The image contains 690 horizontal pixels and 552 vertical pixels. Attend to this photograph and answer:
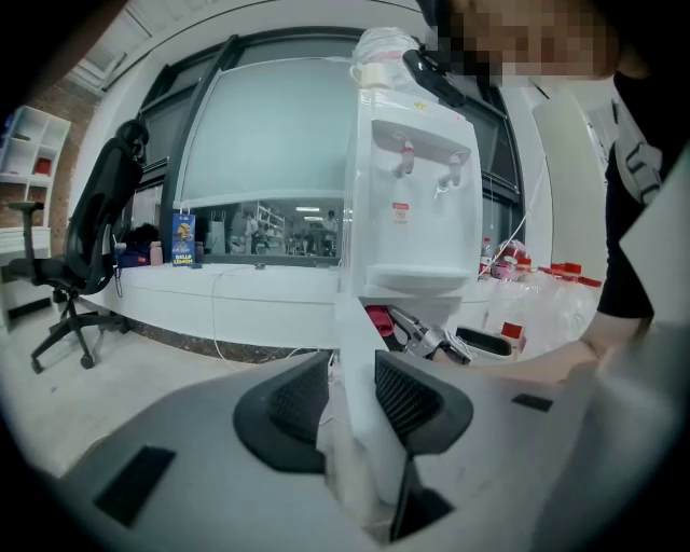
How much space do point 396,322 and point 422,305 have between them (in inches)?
3.05

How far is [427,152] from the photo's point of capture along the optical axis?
0.284 metres

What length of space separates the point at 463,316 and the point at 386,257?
0.628m

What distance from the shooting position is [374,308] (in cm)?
33.3

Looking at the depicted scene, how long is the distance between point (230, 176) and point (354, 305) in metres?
1.137

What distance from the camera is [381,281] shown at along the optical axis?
28.8 centimetres

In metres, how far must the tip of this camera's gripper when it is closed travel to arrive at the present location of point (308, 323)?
0.521

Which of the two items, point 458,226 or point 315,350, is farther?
point 315,350

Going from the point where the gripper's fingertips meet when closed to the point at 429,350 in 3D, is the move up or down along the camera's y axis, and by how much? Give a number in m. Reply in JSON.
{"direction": "down", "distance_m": 0.077}

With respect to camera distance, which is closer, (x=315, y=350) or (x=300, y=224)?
(x=315, y=350)

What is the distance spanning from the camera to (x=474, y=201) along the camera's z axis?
295 millimetres

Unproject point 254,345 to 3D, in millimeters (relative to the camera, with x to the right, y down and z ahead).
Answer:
(-381, 288, 581)

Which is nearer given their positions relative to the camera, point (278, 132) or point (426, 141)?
point (426, 141)

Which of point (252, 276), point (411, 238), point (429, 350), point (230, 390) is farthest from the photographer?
point (252, 276)

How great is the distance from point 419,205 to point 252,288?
59.1 cm

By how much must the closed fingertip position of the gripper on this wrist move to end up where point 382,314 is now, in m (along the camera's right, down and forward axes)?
(0.061, 0.027, 0.216)

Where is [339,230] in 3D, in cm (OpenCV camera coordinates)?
(-5.6, -26.8, 94.6)

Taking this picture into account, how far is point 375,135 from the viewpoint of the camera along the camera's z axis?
263mm

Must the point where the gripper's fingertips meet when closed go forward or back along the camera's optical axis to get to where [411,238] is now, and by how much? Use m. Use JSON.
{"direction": "forward", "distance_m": 0.209}

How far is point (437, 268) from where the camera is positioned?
0.308m

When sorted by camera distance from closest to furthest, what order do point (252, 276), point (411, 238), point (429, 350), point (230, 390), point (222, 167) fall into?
point (230, 390)
point (429, 350)
point (411, 238)
point (252, 276)
point (222, 167)

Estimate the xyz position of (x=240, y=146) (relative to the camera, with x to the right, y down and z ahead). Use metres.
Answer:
(-0.685, -0.825, 0.761)

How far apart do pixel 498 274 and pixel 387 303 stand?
1.000 metres

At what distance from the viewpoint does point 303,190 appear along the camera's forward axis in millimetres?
855

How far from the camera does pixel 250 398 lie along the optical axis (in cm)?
5.4

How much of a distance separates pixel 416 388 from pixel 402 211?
0.315 meters

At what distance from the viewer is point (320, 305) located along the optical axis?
1.916ft
